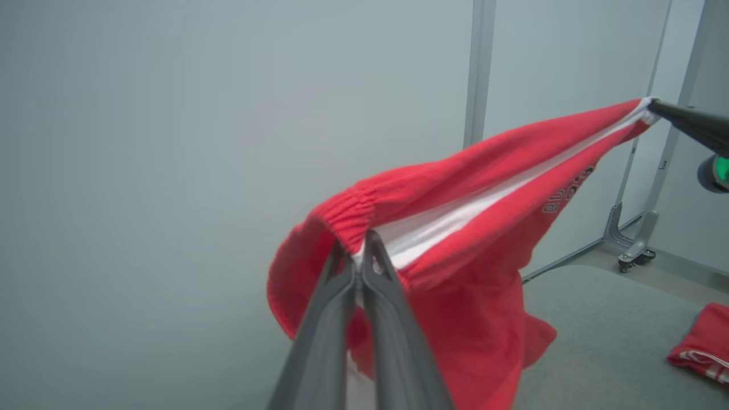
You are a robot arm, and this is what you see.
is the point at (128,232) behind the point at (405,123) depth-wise nope
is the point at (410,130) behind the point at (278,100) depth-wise yep
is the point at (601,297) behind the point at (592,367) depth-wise yep
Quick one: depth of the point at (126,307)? I'd estimate 0.400 m.
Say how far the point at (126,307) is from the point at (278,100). Just about 0.378 m.
